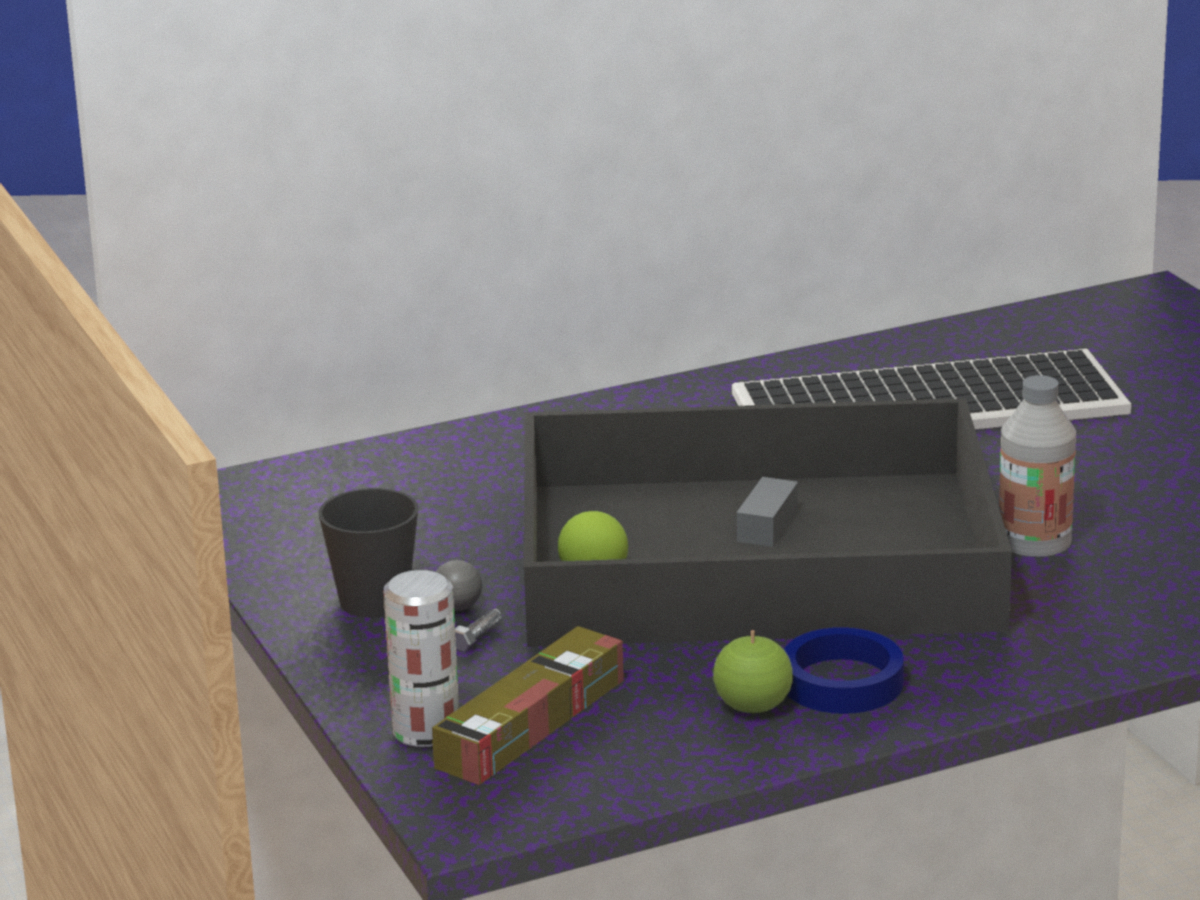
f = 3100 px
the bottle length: 16 centimetres.
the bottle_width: 6 centimetres.
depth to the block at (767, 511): 271 centimetres.
